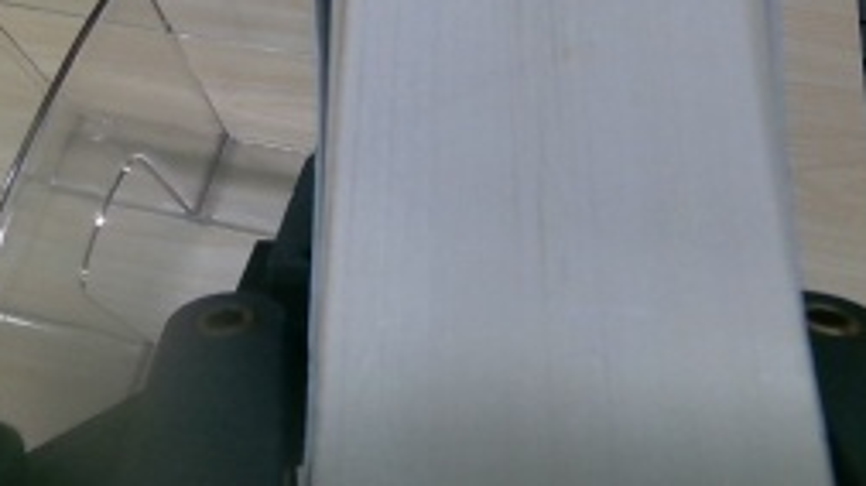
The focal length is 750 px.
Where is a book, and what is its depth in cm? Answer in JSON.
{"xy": [566, 419], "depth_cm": 6.3}
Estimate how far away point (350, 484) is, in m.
0.062
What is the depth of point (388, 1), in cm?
7.7
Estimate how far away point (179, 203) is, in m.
0.325
